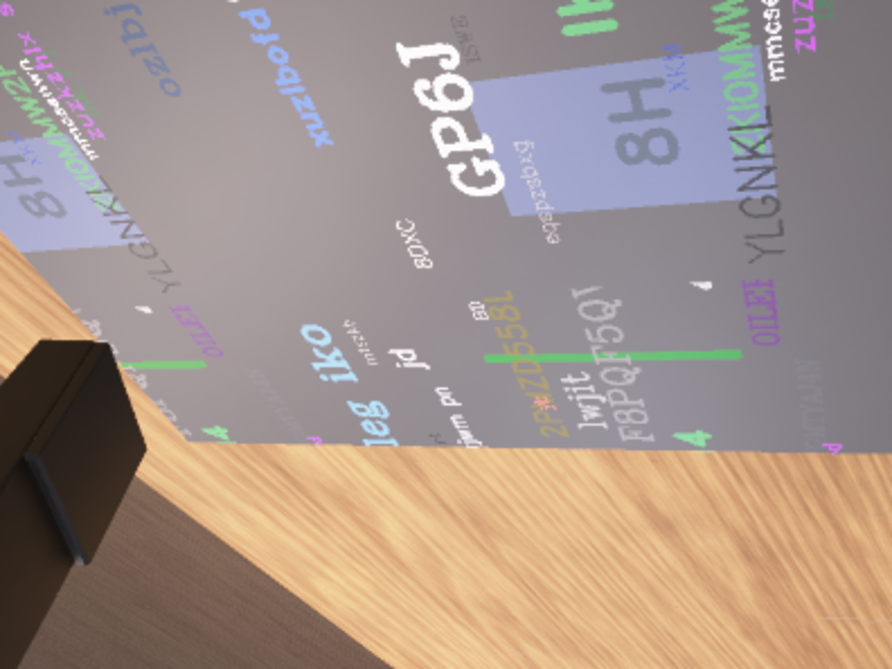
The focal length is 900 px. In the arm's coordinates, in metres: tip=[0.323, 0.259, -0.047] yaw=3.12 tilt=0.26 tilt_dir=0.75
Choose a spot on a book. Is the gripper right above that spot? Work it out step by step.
Book: at (539, 91)
Where the gripper would land: (607, 161)
Error right in the image ≈ -0.011 m
Error up in the image ≈ 0.011 m
Image right, in the arm's axes = (cos(yaw), sin(yaw)) = (cos(3.12), sin(3.12)) = (-1.000, 0.022)
Image up, in the arm's axes = (-sin(yaw), cos(yaw)) = (-0.022, -1.000)
Move = error right · image right + error up · image up = -0.011 · (-1.000, 0.022) + 0.011 · (-0.022, -1.000) = (0.011, -0.011) m
New position = tip + move = (0.323, 0.259) + (0.011, -0.011) = (0.334, 0.248) m
Length of the move = √(0.011² + (-0.011)²) = 0.016 m
Lined up (within 0.02 m)? 0.016 < 0.02, so yes
